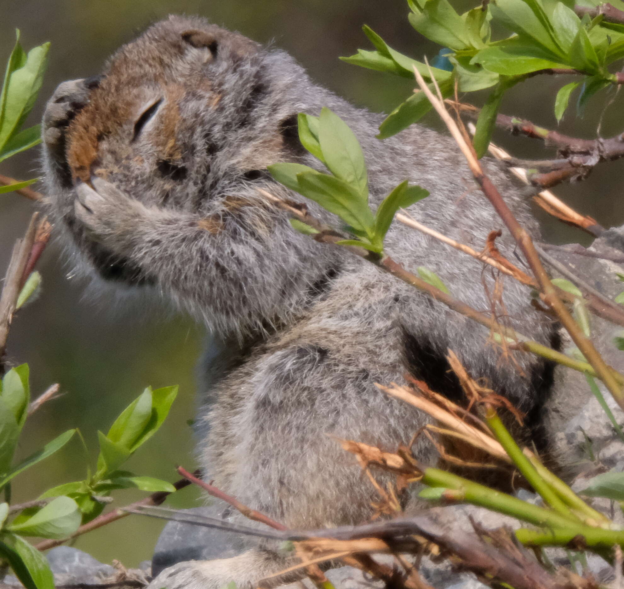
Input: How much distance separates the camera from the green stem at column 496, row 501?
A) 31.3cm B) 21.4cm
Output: B)
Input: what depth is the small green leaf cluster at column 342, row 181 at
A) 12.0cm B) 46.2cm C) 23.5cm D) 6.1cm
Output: C)
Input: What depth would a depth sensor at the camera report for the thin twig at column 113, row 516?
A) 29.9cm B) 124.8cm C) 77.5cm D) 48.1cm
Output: A)
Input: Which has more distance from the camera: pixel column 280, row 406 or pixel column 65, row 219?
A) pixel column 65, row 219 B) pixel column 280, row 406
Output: A)
